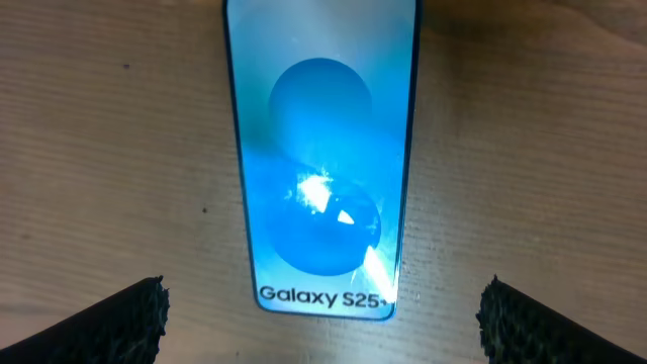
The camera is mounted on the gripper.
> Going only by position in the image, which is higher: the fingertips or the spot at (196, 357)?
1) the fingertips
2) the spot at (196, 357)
1
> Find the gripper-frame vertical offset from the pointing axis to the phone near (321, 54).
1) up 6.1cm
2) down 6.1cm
1
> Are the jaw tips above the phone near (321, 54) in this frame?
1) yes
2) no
2
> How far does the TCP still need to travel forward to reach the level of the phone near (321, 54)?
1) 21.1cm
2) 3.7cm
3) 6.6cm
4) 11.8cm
3
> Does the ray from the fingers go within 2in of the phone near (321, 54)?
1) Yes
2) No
2
